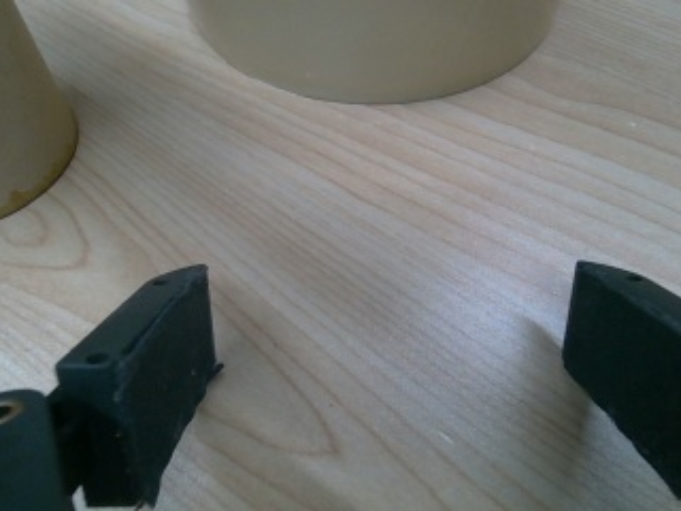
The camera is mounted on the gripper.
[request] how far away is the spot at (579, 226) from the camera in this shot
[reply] Estimated at 117 mm.
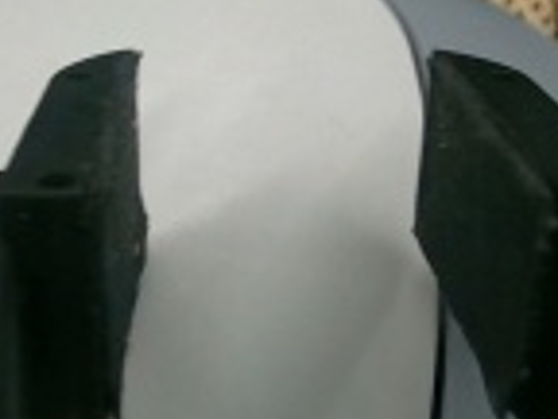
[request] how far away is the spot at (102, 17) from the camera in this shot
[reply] Estimated at 145 mm.
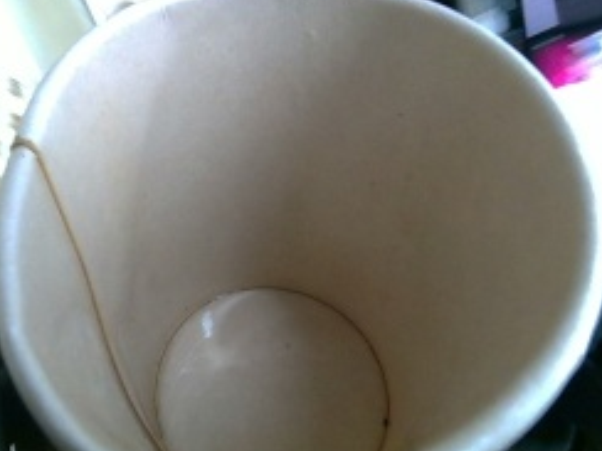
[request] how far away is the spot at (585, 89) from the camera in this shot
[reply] Estimated at 1741 mm.
